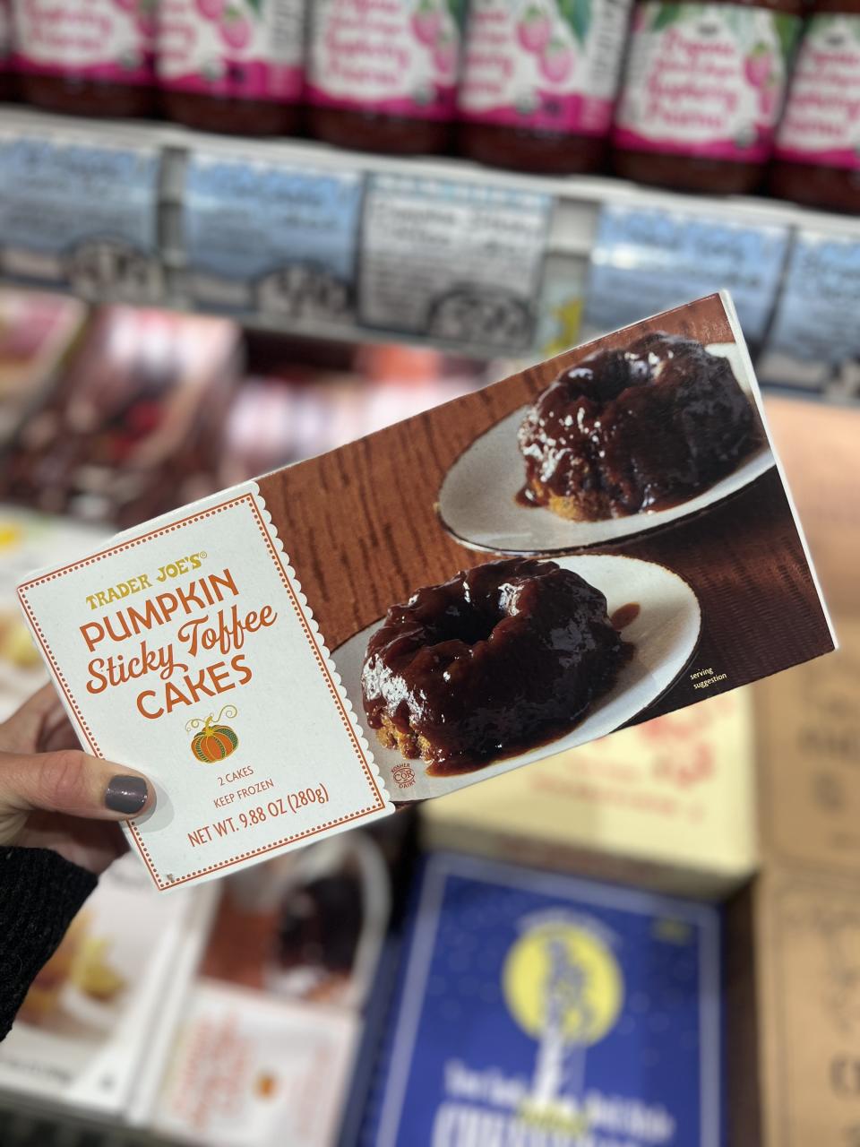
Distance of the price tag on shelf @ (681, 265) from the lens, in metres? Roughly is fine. It's roughly 0.60m from the lens.
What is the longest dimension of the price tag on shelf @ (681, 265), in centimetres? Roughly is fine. Roughly 9cm at its longest.
